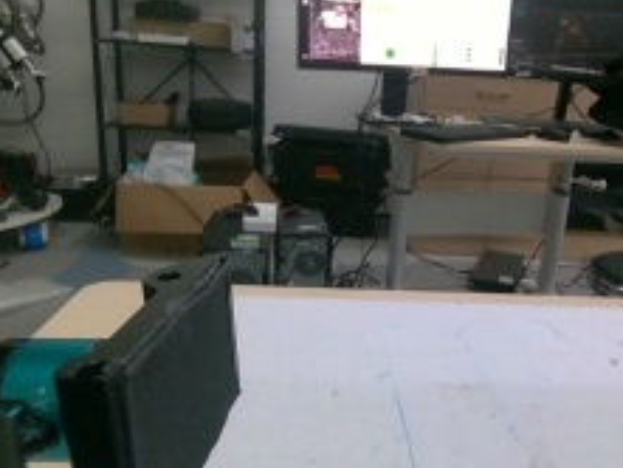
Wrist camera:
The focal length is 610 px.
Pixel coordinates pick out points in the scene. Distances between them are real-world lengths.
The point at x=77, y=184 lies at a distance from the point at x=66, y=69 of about 1.9 feet.
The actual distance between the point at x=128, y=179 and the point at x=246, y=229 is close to 3.6 feet.
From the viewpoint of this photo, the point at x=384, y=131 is 5.5 feet away.
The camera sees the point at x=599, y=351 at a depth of 1.2 feet.
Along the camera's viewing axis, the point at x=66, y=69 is 10.4 feet out.
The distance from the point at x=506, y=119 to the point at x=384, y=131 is 1.7 feet.
